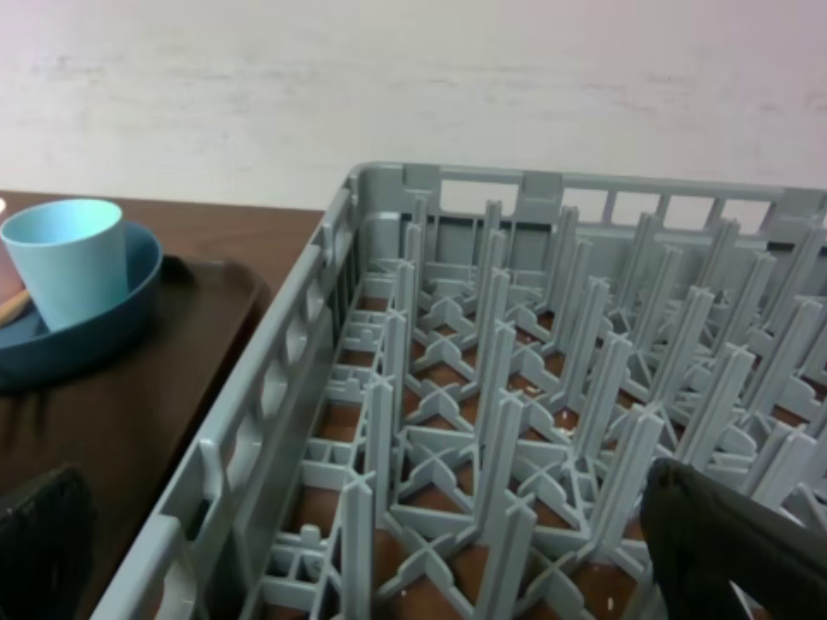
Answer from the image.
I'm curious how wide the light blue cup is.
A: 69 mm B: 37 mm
A
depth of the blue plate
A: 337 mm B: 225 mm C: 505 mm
A
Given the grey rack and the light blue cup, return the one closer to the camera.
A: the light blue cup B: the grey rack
B
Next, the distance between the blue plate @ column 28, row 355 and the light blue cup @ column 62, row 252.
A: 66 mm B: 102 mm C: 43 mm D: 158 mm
A
